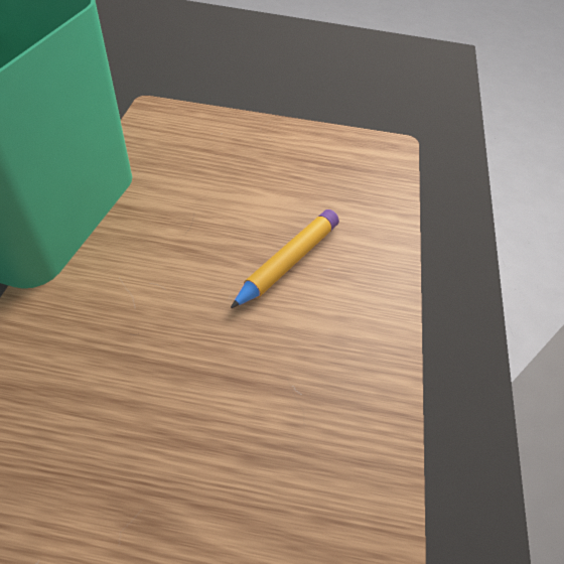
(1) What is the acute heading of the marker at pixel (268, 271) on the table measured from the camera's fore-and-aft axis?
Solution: about 34°
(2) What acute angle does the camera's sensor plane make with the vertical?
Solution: about 51°
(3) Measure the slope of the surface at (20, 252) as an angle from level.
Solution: about 90°
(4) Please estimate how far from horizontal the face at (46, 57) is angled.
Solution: about 90°
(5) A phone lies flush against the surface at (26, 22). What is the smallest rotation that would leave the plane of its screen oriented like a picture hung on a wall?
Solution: about 0°
